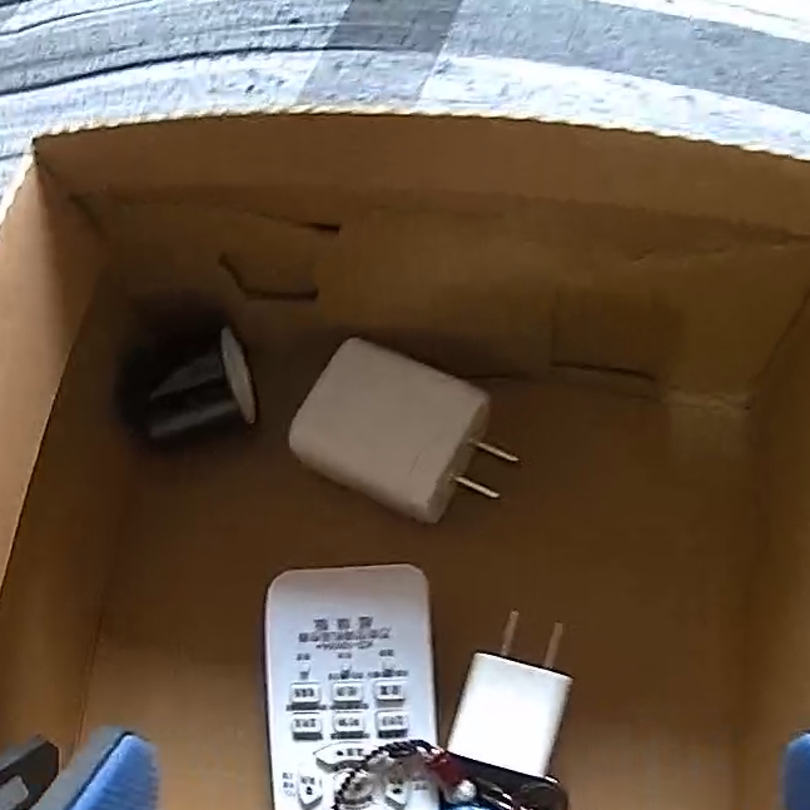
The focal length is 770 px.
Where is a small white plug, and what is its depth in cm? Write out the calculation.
Pixel: (381, 425)
Edge pixels: (376, 498), (437, 371)
Size in pixels = sqrt((437 - 376)**2 + (498 - 371)**2) = 141 px
Actual size ~ 4.3 cm
Distance = focal length * actual size / size in pixels = 770 * 4.3 / 141 = 23.5 cm
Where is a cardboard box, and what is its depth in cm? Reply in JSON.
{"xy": [680, 322], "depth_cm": 21.4}
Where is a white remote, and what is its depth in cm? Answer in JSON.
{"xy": [347, 634], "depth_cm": 21.1}
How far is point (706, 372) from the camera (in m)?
0.237
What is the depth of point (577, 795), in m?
0.215
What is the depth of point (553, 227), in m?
0.183
